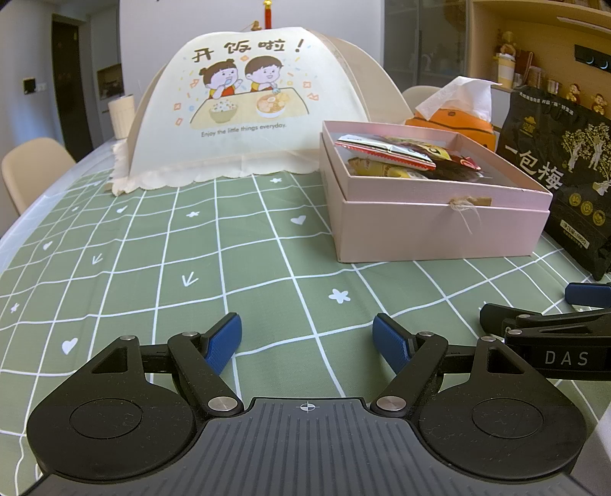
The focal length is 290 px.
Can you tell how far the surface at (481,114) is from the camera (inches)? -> 13.9in
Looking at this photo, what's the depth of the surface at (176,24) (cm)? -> 130.5cm
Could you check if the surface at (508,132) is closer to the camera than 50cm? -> yes
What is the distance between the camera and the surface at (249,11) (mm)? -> 1392mm
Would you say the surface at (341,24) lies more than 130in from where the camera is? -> no
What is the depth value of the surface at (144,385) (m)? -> 0.061m
